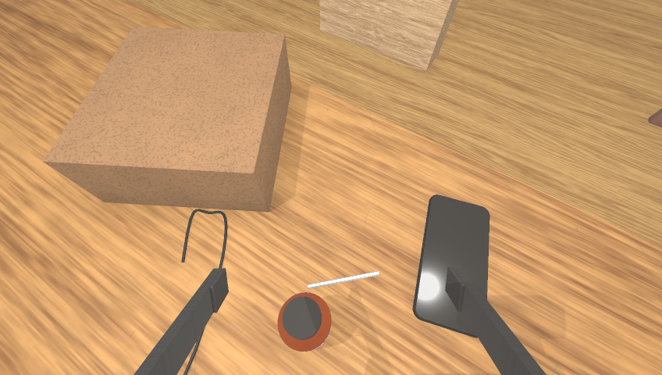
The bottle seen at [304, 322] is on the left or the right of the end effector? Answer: left
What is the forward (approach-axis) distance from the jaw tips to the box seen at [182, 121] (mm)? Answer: approx. 207mm
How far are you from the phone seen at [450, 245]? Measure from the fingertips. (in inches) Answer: approx. 10.0in
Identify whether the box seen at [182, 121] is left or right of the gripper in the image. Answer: left
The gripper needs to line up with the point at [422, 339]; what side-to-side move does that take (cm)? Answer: 9.4cm right
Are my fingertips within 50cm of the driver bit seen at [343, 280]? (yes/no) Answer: yes
